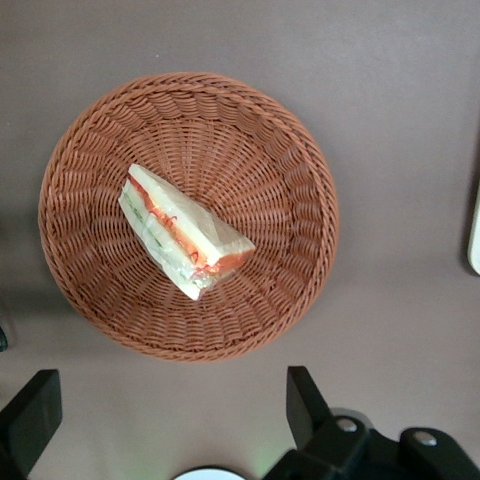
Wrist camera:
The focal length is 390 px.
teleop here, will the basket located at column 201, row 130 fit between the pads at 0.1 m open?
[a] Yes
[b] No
[b]
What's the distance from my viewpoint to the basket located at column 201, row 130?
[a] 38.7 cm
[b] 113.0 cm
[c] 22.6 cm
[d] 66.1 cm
[a]
